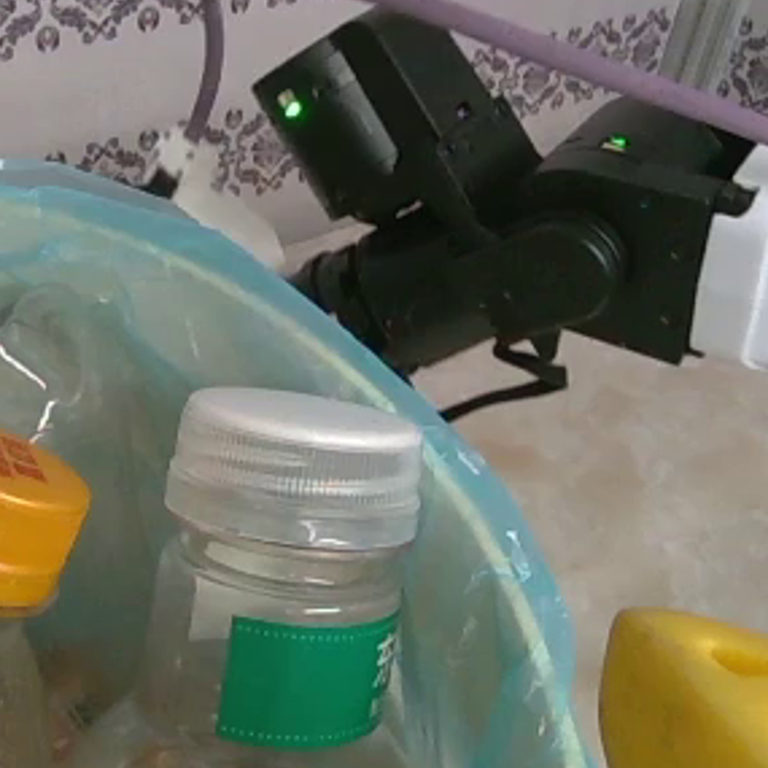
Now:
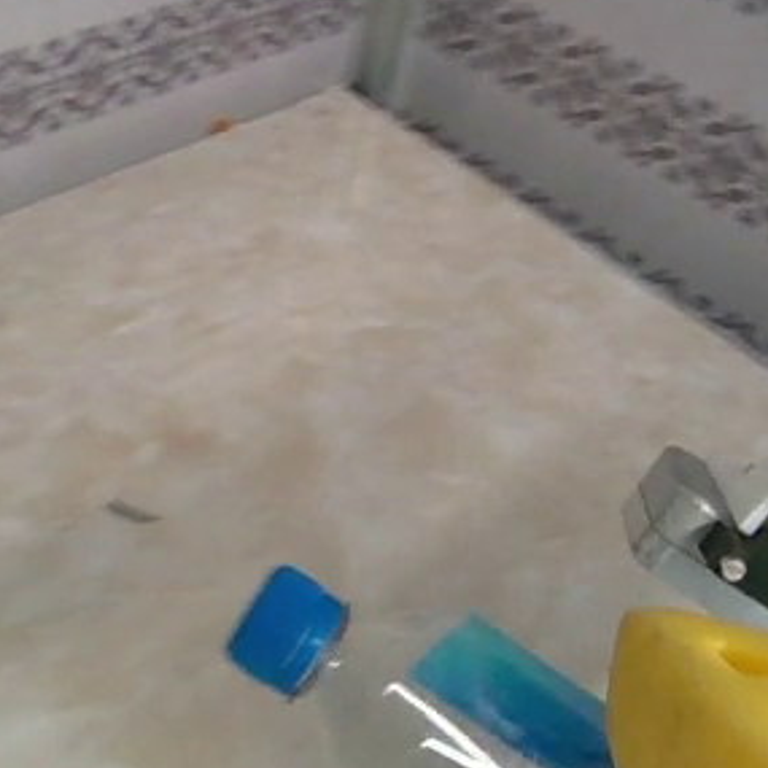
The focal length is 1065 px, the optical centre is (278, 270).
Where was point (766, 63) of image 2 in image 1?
out of view
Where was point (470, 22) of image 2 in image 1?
out of view
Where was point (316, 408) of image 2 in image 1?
[632, 437]
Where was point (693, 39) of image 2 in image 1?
out of view
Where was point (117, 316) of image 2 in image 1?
hidden
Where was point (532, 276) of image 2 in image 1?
out of view
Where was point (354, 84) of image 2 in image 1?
hidden
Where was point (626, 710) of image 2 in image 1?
on the gripper
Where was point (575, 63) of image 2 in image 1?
out of view
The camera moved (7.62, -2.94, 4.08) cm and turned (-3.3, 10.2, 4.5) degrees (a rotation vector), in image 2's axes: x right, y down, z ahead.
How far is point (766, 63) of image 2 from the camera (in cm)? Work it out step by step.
Same point in image 1: out of view, so can't triangulate
Depth by eye: about 67.1 cm
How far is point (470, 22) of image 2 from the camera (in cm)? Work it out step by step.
Same point in image 1: out of view, so can't triangulate
Depth by eye: about 83.1 cm
